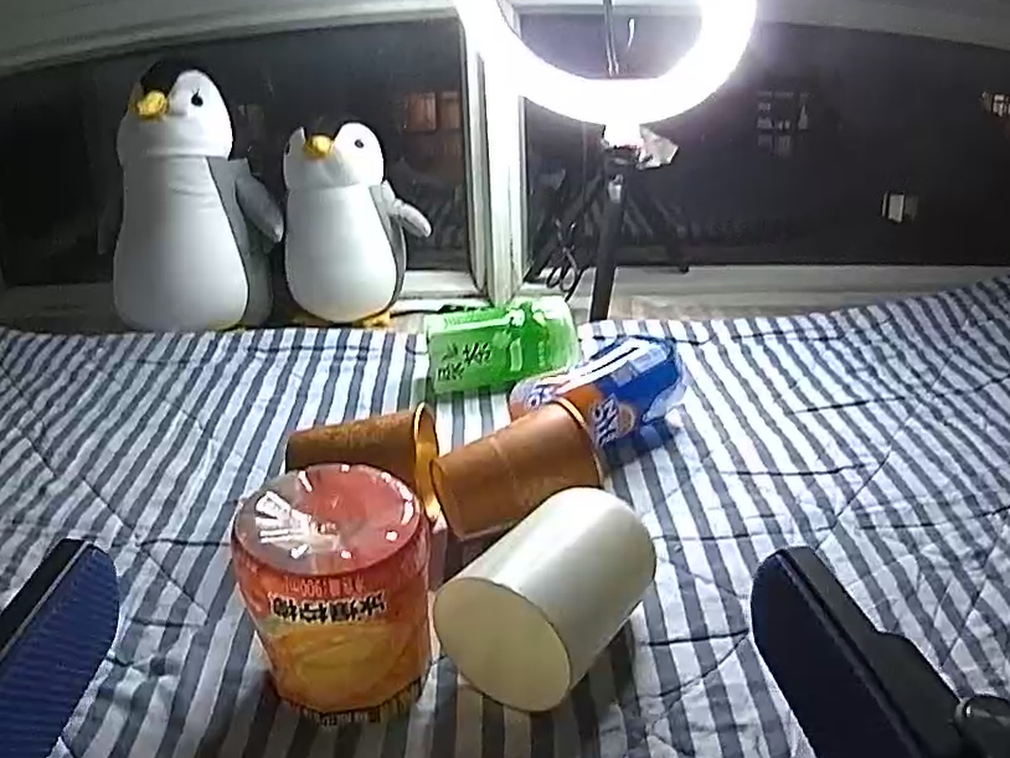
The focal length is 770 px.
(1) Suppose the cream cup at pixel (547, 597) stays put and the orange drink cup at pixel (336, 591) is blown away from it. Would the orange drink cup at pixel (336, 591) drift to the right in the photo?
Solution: No.
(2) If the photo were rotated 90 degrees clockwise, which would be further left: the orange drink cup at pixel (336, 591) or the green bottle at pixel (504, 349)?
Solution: The orange drink cup.
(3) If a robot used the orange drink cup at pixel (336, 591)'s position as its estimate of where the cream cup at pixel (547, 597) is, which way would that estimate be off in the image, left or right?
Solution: Left.
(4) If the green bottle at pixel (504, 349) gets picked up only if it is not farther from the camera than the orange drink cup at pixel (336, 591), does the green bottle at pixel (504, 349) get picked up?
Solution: No.
